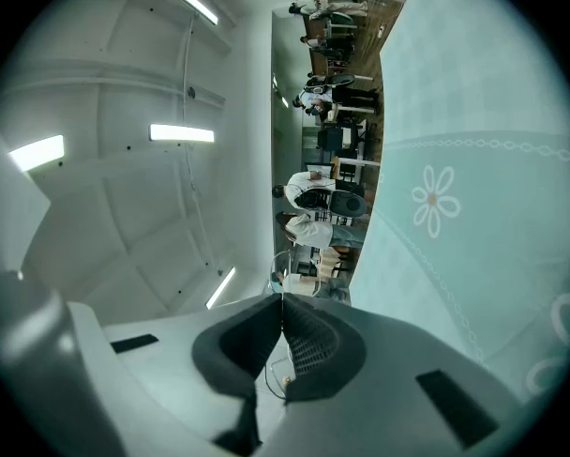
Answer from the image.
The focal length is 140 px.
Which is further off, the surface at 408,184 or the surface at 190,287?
surface at 190,287

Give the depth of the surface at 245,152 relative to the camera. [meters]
3.16

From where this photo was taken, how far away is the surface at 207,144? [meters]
2.86

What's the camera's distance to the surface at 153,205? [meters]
2.00

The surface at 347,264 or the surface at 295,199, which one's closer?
surface at 295,199

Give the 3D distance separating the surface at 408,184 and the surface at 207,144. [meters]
3.86

